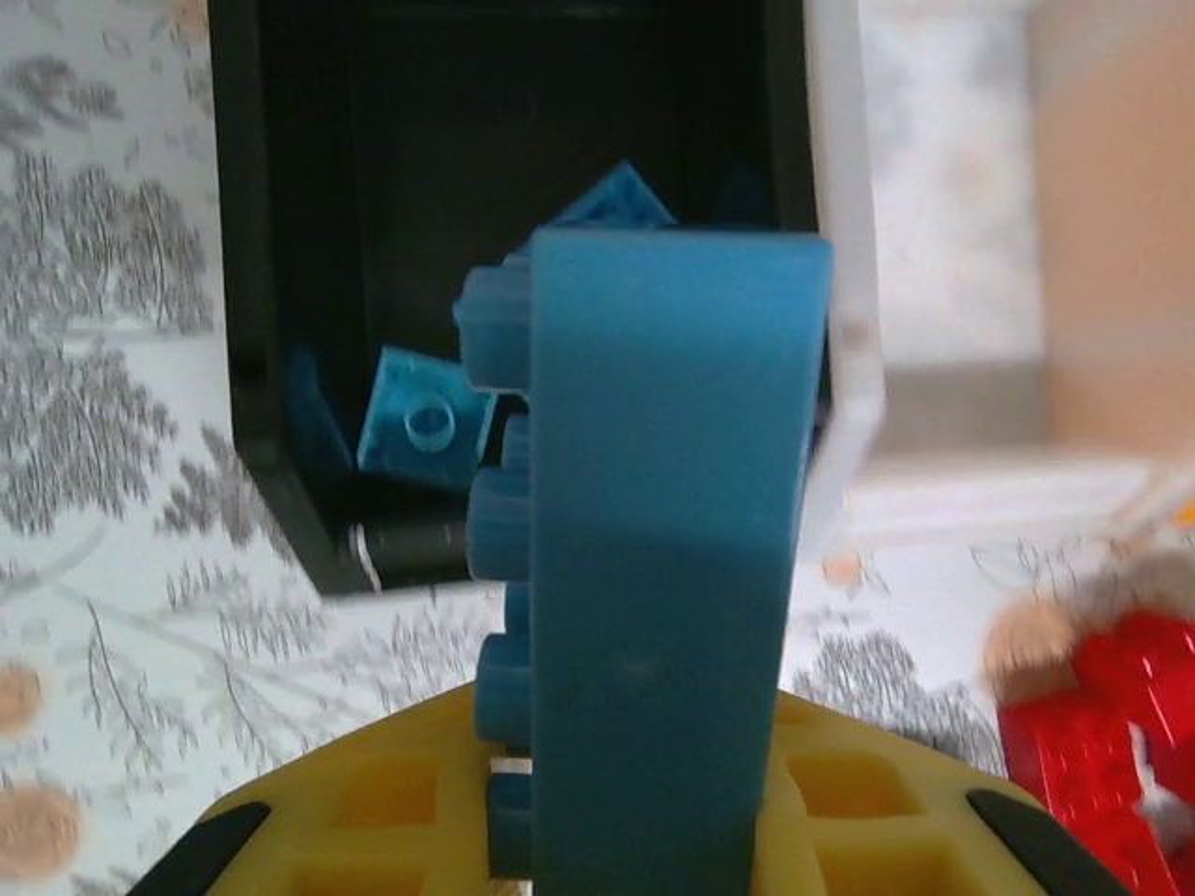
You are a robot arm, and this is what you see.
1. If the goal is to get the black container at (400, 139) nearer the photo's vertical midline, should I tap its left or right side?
left
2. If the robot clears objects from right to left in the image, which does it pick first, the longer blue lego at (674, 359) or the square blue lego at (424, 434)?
the longer blue lego
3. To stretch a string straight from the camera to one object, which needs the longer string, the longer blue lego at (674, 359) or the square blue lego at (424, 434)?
the square blue lego
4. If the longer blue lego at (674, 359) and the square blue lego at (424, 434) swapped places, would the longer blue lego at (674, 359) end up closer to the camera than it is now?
no
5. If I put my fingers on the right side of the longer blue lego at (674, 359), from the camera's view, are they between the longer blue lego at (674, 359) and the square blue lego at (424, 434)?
no
